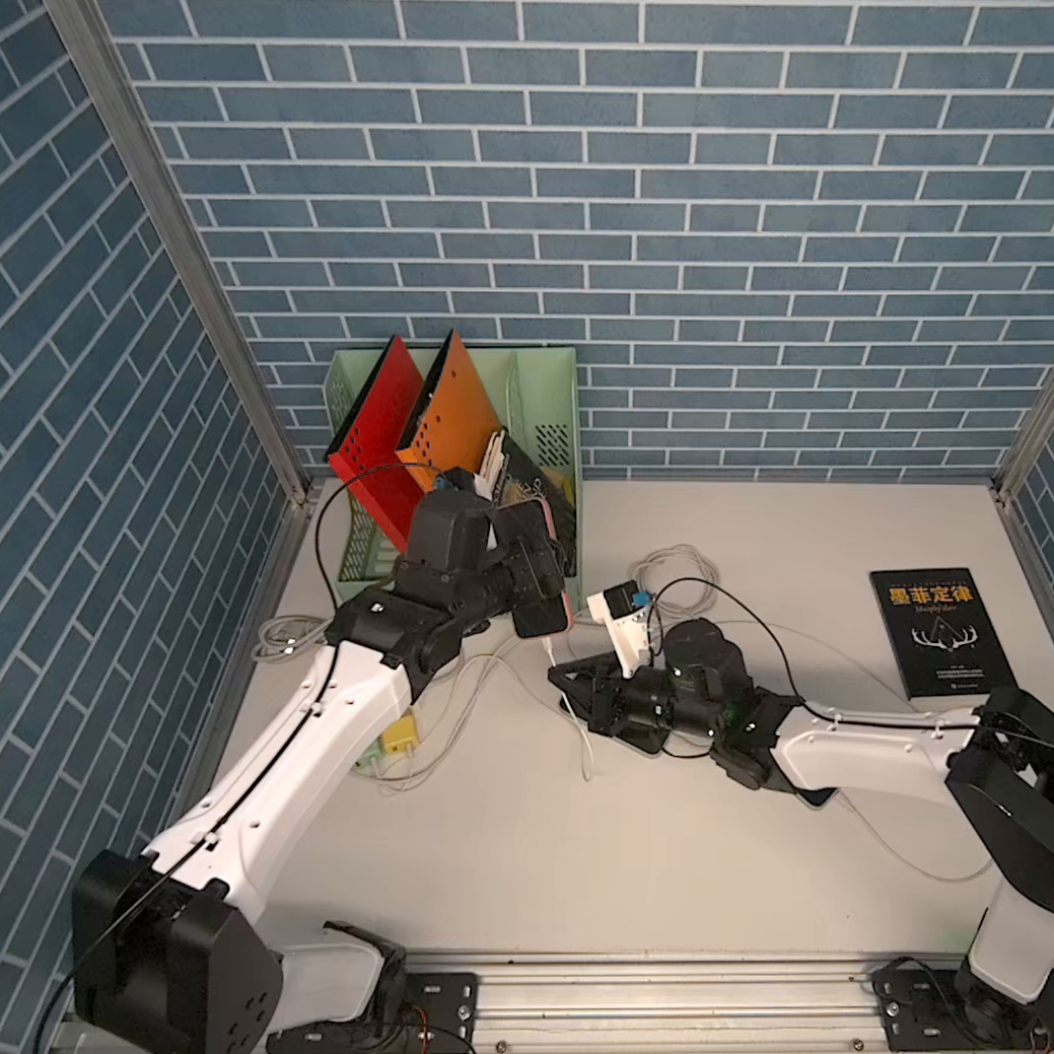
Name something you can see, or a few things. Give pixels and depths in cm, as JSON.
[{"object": "black book with deer", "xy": [945, 606], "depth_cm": 106.2}]
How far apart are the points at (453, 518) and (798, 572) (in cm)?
65.7
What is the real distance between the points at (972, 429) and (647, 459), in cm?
52.2
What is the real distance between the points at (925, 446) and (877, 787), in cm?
78.2
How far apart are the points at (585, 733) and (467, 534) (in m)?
0.436
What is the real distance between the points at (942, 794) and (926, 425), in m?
0.800
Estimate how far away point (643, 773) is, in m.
0.925
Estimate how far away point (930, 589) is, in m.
1.086
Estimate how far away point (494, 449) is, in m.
0.961
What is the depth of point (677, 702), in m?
0.723
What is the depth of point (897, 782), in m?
0.561
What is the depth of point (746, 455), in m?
1.238
